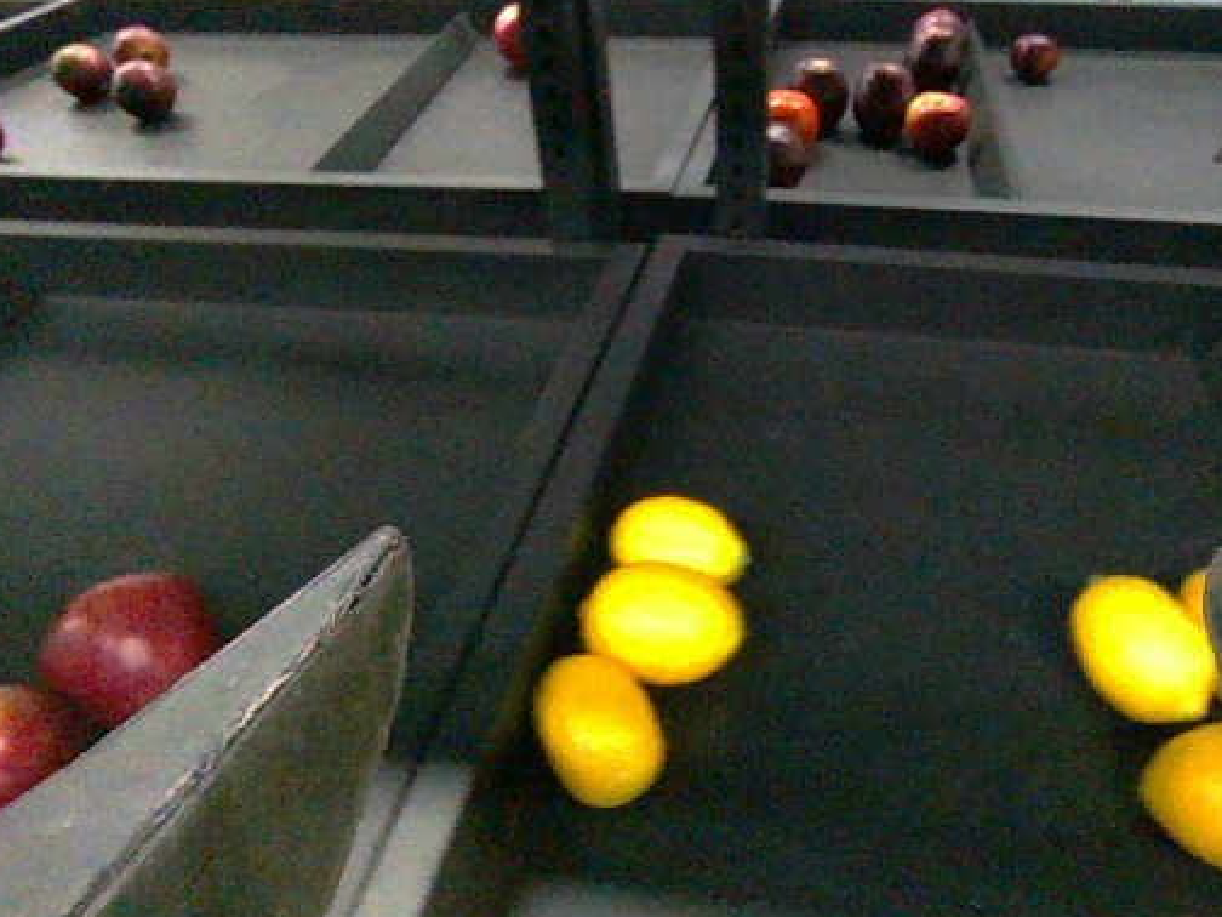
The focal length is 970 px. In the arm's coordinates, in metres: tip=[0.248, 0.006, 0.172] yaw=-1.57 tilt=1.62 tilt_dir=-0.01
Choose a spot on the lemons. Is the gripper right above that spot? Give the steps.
Lemons: at (655, 622)
Spot straight below the gripper: below the picture
Offset right in the picture ≈ -0.056 m
Offset up in the picture ≈ 0.320 m
Picture right, in the arm's axes = (cos(yaw), sin(yaw)) = (cos(-1.57), sin(-1.57)) = (0.001, -1.000)
Picture up, in the arm's axes = (-sin(yaw), cos(yaw)) = (1.000, 0.001)
Move = offset right · picture right + offset up · picture up = -0.056 · (0.001, -1.000) + 0.320 · (1.000, 0.001) = (0.320, 0.056) m
Target = tip + move = (0.248, 0.006) + (0.320, 0.056) = (0.568, 0.062) m
Distance to move = √(0.320² + 0.056²) = 0.325 m
Lined up (within 0.02 m)? 0.325 ≥ 0.02, so no
